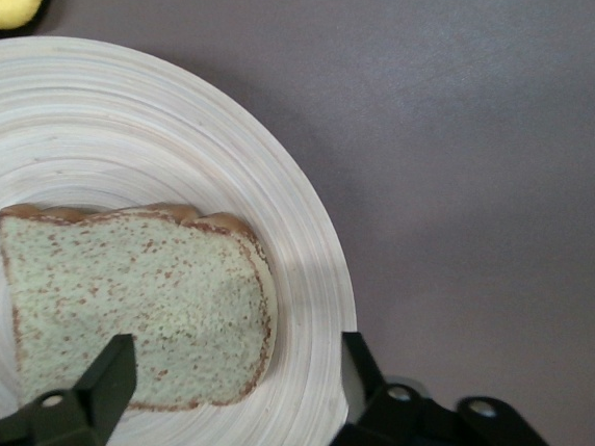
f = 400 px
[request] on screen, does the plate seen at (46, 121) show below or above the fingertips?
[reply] The plate seen at (46, 121) appears above the fingertips in the 2D image.
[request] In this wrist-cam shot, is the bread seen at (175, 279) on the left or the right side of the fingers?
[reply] Left, as far as I can tell.
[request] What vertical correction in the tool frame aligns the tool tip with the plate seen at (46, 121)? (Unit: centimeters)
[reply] Move 9.4 cm up.
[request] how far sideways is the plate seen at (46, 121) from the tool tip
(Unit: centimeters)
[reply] Close to 10.0 cm left.
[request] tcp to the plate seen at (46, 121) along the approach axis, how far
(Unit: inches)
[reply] That'd be 2.0 in.
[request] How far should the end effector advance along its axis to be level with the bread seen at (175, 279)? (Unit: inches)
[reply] Roughly 1.6 in ahead of the tips.
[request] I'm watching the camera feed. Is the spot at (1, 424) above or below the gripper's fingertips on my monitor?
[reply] The spot at (1, 424) appears below the gripper's fingertips in the image.
